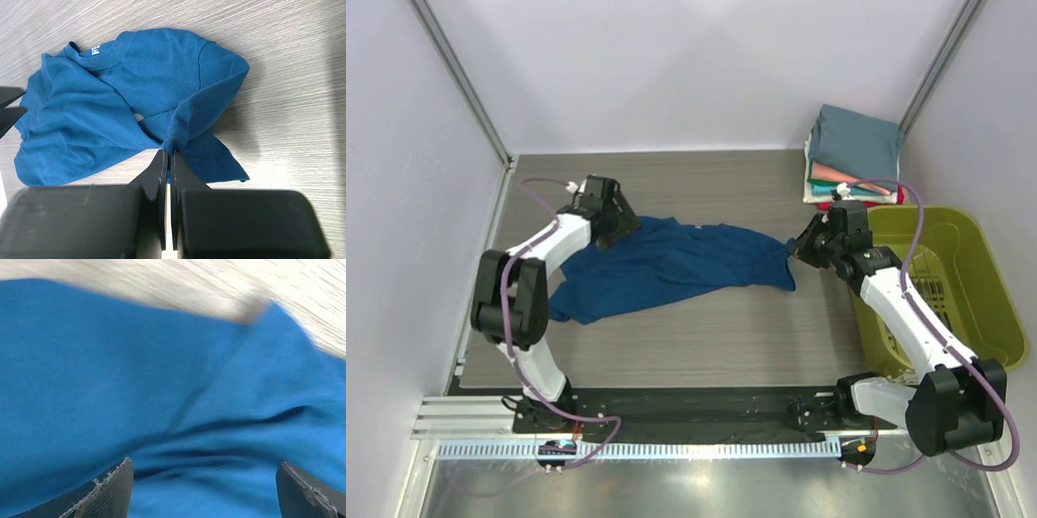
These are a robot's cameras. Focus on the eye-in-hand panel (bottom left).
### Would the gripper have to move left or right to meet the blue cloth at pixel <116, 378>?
left

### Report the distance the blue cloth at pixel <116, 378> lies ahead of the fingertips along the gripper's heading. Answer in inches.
2.0 in

